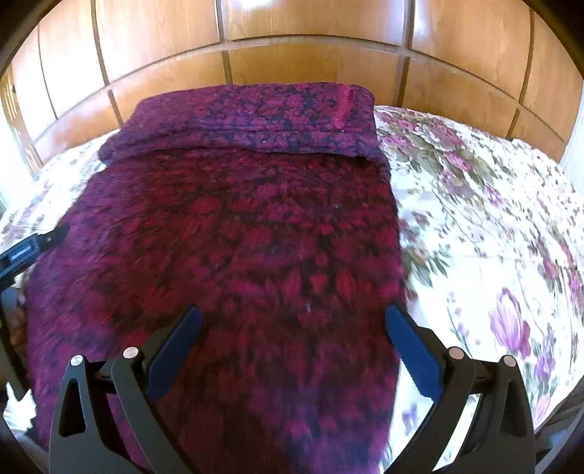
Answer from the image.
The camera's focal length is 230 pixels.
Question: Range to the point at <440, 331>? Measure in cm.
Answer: 10.9 cm

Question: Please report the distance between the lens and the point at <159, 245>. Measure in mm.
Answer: 144 mm

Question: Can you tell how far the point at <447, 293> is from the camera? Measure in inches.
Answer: 4.9 in

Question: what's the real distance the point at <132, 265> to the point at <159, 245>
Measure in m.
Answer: 0.026 m

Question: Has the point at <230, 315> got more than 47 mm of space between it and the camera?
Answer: yes

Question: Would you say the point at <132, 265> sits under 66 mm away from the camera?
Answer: no

